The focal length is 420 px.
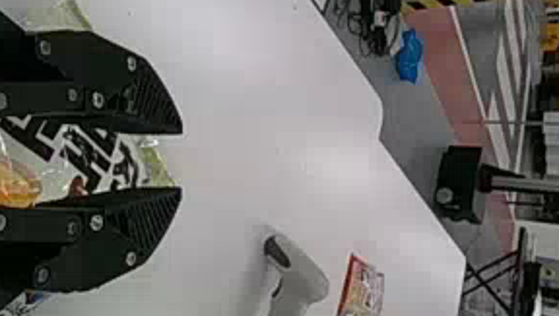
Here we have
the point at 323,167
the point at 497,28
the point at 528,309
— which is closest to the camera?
the point at 323,167

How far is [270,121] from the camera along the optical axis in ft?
1.718

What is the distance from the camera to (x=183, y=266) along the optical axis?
429 mm

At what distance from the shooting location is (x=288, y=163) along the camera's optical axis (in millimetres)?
558

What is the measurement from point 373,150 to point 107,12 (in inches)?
20.92

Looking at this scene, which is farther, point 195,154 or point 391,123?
point 391,123

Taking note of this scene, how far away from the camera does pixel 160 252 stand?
0.405 metres

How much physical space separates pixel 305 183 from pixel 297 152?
0.049 meters

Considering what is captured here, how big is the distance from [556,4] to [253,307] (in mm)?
11431

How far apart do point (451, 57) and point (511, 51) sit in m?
3.515

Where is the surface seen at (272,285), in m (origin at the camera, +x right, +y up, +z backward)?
(-0.008, -0.165, -0.543)

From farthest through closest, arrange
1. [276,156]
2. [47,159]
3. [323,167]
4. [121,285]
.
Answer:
[323,167]
[276,156]
[121,285]
[47,159]

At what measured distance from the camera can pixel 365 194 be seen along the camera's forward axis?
2.485ft

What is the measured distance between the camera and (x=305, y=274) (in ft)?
1.601

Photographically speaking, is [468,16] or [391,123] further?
[468,16]

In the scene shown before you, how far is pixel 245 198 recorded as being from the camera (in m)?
0.495

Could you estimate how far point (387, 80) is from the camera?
8.617 ft

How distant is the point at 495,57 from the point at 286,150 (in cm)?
602.6

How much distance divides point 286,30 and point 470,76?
454.6 cm

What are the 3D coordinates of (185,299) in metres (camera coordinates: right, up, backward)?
(-0.094, -0.143, -0.432)

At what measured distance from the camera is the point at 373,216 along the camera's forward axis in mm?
791

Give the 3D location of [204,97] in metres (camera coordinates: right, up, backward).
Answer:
(-0.075, 0.061, -0.437)

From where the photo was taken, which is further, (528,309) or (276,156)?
(528,309)
